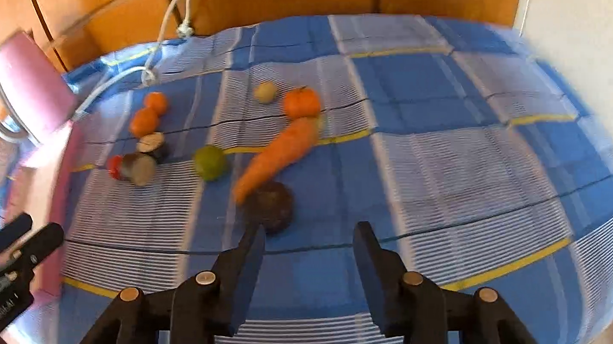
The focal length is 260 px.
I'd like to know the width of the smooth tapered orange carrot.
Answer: approx. 24 millimeters
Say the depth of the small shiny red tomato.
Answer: approx. 242 millimeters
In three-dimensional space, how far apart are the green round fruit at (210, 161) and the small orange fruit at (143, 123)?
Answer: approx. 134 millimeters
